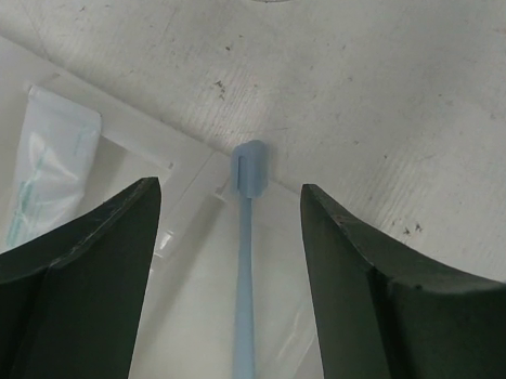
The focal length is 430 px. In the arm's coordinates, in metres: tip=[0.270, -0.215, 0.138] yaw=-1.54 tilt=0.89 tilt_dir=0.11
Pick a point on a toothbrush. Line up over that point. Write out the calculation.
Toothbrush: at (248, 159)
Where the gripper would land: (247, 176)
Error right in the image ~ 0.000 m
Error up in the image ~ 0.009 m
Image right, in the arm's axes = (cos(yaw), sin(yaw)) = (cos(-1.54), sin(-1.54)) = (0.031, -1.000)
Image up, in the arm's axes = (-sin(yaw), cos(yaw)) = (1.000, 0.031)
Move = error right * image right + error up * image up = 0.000 * (0.031, -1.000) + 0.009 * (1.000, 0.031) = (0.009, 0.000) m
Target = tip + move = (0.270, -0.215) + (0.009, 0.000) = (0.279, -0.215) m
Length of the move = sqrt(0.009**2 + 0.000**2) = 0.009 m
Lined up to begin with (within 0.02 m)? 0.009 < 0.02, so yes
